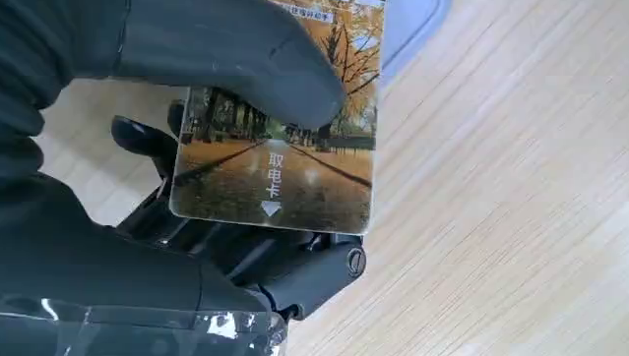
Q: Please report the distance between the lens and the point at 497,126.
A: Somewhere near 20.5 centimeters.
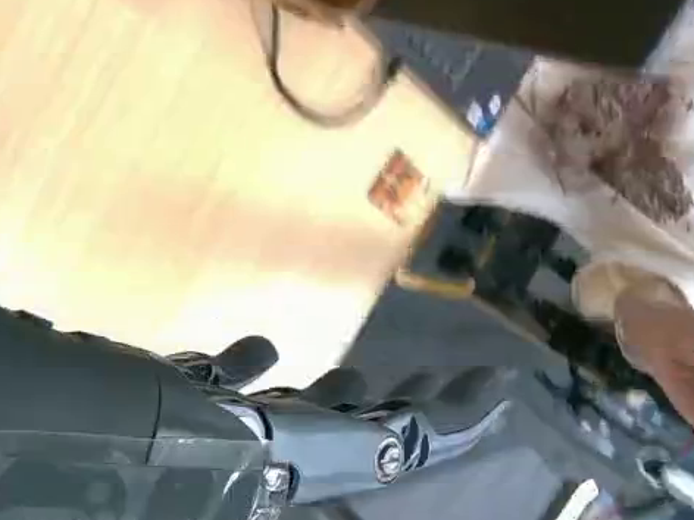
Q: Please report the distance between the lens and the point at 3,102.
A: Somewhere near 31.7 centimeters.
